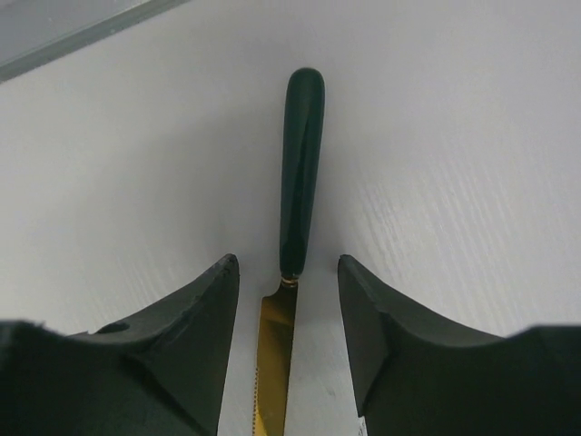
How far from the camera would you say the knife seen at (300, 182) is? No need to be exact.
roughly 14cm
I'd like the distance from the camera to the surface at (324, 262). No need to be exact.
roughly 15cm
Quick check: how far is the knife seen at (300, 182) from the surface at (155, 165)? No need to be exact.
roughly 6cm
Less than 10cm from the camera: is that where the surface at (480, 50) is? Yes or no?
no
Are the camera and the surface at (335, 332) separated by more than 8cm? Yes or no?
yes
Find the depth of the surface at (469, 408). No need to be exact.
roughly 5cm
